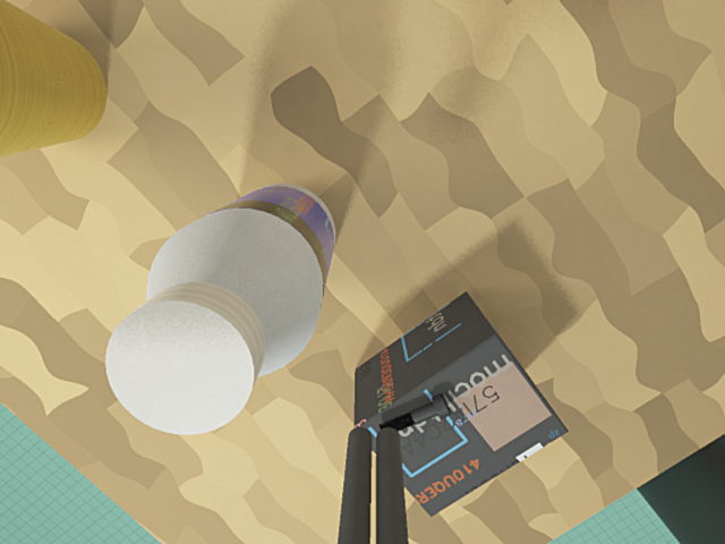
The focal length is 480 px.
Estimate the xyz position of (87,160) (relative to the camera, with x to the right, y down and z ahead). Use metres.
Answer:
(-0.129, -0.052, 0.228)

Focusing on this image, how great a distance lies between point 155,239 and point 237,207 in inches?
4.32

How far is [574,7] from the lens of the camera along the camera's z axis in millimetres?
212

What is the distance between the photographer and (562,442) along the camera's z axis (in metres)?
0.270

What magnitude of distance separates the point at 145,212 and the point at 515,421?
0.194m

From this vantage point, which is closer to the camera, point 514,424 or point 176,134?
point 514,424

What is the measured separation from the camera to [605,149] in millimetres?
228

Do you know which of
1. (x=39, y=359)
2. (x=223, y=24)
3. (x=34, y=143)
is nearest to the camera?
(x=34, y=143)

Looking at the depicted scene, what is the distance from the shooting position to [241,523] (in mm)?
283

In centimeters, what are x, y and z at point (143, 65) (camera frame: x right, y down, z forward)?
(-9.8, -9.3, 21.7)

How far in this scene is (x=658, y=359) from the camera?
0.257 metres

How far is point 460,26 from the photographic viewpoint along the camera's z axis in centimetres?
21.3

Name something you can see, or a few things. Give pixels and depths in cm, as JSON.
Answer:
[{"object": "bolt", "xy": [419, 414], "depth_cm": 19.2}, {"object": "box", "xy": [475, 399], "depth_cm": 19.9}, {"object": "bottle", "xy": [212, 329], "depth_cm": 9.6}]

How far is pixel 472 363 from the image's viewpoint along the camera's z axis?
0.638 feet

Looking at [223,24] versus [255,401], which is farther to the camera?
[255,401]

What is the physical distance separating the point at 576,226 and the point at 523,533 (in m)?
0.184

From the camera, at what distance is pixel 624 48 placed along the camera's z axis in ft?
0.709

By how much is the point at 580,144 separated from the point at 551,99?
2.6 centimetres
